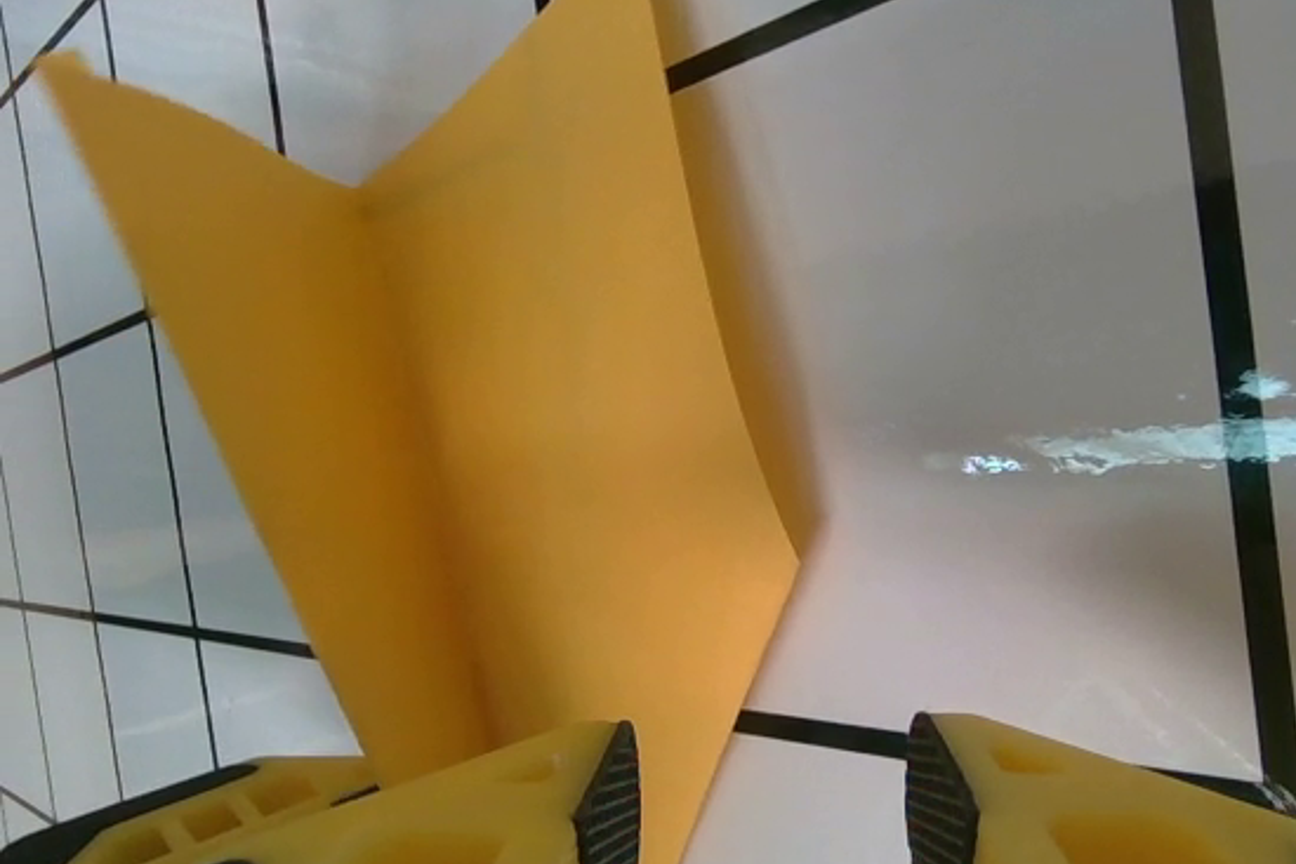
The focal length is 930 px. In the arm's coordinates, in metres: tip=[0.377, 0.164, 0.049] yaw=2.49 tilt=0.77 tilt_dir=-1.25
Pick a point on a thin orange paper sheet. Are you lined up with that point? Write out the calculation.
Thin orange paper sheet: at (458, 368)
Going straight down, the gripper lands at: (952, 668)
Gap right in the image ≈ -0.105 m
Gap up in the image ≈ 0.041 m
Image right, in the arm's axes = (cos(yaw), sin(yaw)) = (cos(2.49), sin(2.49)) = (-0.795, 0.606)
Image up, in the arm's axes = (-sin(yaw), cos(yaw)) = (-0.606, -0.795)
Move = gap right × image right + gap up × image up = -0.105 × (-0.795, 0.606) + 0.041 × (-0.606, -0.795) = (0.059, -0.096) m
Target = tip + move = (0.377, 0.164) + (0.059, -0.096) = (0.436, 0.068) m
Distance to move = √(0.059² + (-0.096)²) = 0.113 m
Lined up (within 0.02 m)? 0.113 ≥ 0.02, so no
